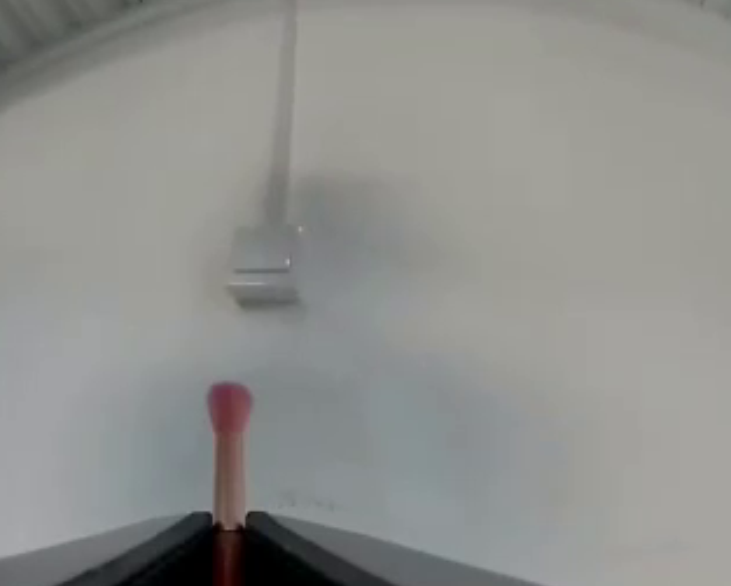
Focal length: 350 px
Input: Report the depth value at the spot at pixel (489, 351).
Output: 40.4 centimetres
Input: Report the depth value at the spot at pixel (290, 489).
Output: 32.7 centimetres
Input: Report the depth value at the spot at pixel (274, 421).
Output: 35.6 centimetres
